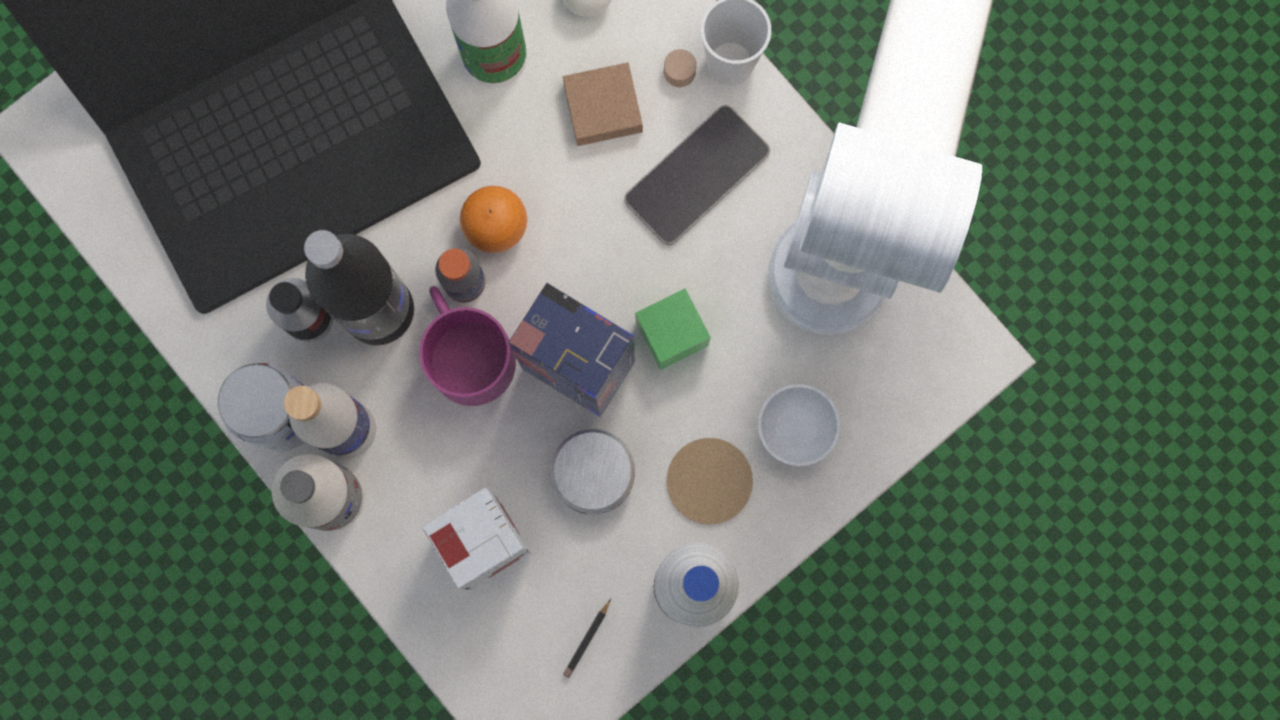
Q1. distance camera the cylinder at 680,68
A1. The depth is 1.72 m.

Q2. does the camera sit more than 3.3 m from the laptop at 255,122
A2. No

Q3. The bottle at 330,420 is less than 1.2 m from camera, true?
A3. No

Q4. Tell me if the point at 412,211 is nearer to the camera than 1 m.
A4. No

Q5. how far away is the point at 646,543 from the camera in this shot
A5. Depth: 1.67 m.

Q6. In this picture, how far from the camera is the phone at 697,175?
A6. Around 1.72 m.

